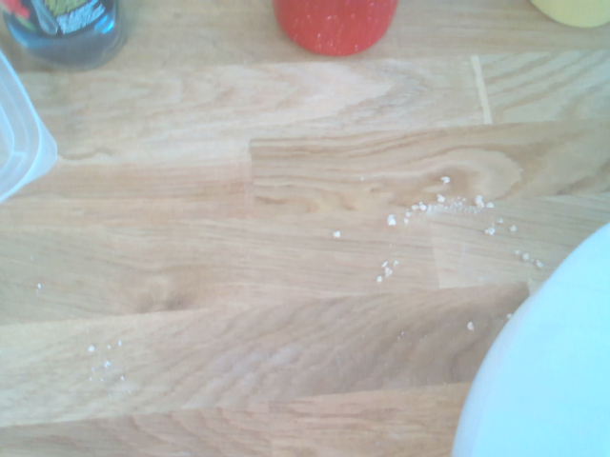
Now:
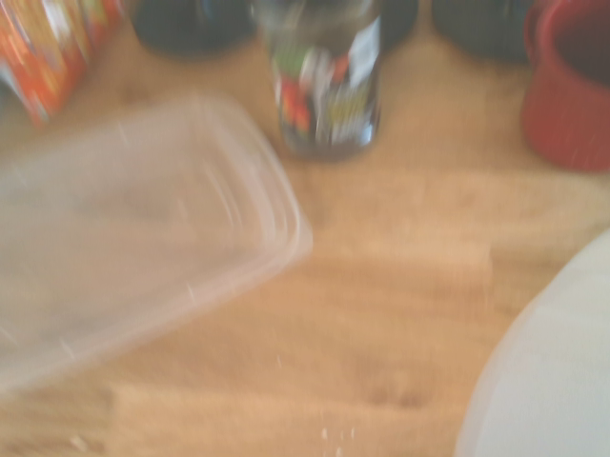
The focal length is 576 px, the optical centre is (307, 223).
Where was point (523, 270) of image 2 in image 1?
[281, 160]
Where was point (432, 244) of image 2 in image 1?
[192, 144]
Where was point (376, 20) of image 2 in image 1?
out of view
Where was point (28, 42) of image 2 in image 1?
out of view
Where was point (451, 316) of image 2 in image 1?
[213, 214]
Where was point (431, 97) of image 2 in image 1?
out of view
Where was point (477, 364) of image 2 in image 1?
[239, 256]
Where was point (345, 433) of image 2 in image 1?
[112, 344]
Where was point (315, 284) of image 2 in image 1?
[69, 201]
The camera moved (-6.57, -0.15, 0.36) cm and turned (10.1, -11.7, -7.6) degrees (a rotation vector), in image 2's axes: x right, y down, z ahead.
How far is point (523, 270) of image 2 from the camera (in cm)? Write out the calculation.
Match in image 1: (281, 160)
Lens distortion: small
With the camera's turn undone = (281, 160) rotated by (-10.1, 11.7, 7.6) degrees = (401, 267)
Disparity in x = 401 - 523 = -122 px
Pixels from centre = 401 - 307 = 94 px
Depth = (focal length * move right - pixels from centre * move ahead) / disparity = (576 * (-6.57) - 94 * 0.36) / (-122) = (-3784.32 - 33.84) / (-122) = -3818.16 / (-122) = 31.3 cm
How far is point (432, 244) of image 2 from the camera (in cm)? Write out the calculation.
Match in image 1: (192, 144)
Lens distortion: small
With the camera's turn undone = (192, 144) rotated by (-10.1, 11.7, 7.6) degrees = (316, 240)
Disparity in x = 316 - 432 = -116 px
Pixels from centre = 316 - 307 = 9 px
Depth = (focal length * move right - pixels from centre * move ahead) / disparity = (576 * (-6.57) - 9 * 0.36) / (-116) = (-3784.32 - 3.24) / (-116) = -3787.56 / (-116) = 32.7 cm
